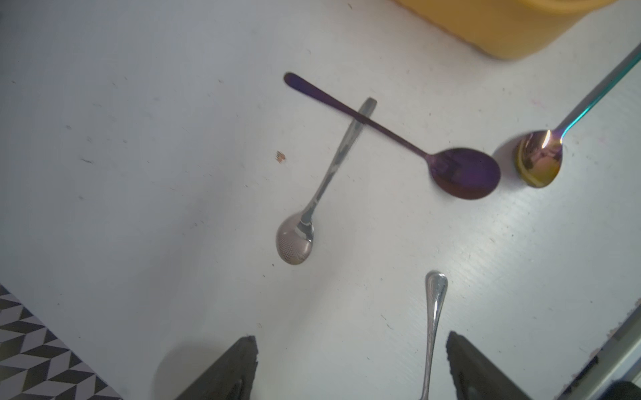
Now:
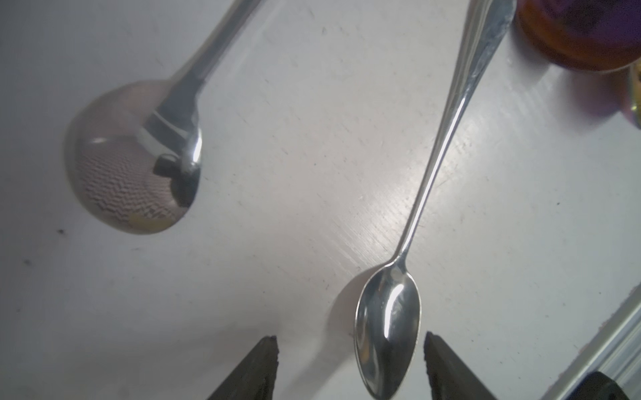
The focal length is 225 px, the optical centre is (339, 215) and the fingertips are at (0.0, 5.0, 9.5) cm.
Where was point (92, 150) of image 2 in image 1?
[282, 236]
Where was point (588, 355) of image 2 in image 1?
[607, 362]
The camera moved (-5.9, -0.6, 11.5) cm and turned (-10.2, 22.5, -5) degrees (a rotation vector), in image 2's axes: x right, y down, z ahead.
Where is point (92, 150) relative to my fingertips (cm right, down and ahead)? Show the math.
Same point in image 1: (282, 236)
Lens distortion: small
Without the rotation = (282, 236) rotated by (10.2, -22.5, 5) degrees = (171, 185)
Shift in x = 171 - 92 = 79 px
Pixels from centre = 171 - 339 = -168 px
Depth = (focal length · move right - pixels from centre · move ahead) / shift = (225 · (-5.9) - (-168) · 11.5) / 79 = (-1327.5 - (-1932)) / 79 = 604.5 / 79 = 7.7 cm
Right of the camera = (x - centre x) · depth / focal length = (92 - 339) · 7.7 / 225 = -8.5 cm
Down from the camera = (y - centre y) · depth / focal length = (150 - 215) · 7.7 / 225 = -2.2 cm
From the fingertips = (right, down, depth) - fingertips = (-8.5, -2.2, 7.7) - (0.0, 5.0, 9.5) = (-8.5, -7.2, -1.8) cm
Between the fingers? no
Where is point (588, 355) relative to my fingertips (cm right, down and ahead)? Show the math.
Same point in image 1: (607, 362)
Lens distortion: small
Without the rotation = (607, 362) rotated by (10.2, -22.5, 5) degrees = (438, 293)
Shift in x = 438 - 588 = -150 px
Pixels from centre = 438 - 339 = 99 px
Depth = (focal length · move right - pixels from centre · move ahead) / shift = (225 · (-5.9) - 99 · 11.5) / (-150) = (-1327.5 - 1138.5) / (-150) = -2466 / (-150) = 16.4 cm
Right of the camera ≈ 18.3 cm
Down from the camera ≈ 9.6 cm
From the fingertips = (right, down, depth) - fingertips = (18.3, 9.6, 16.4) - (0.0, 5.0, 9.5) = (18.3, 4.6, 6.9) cm
Between the fingers? no
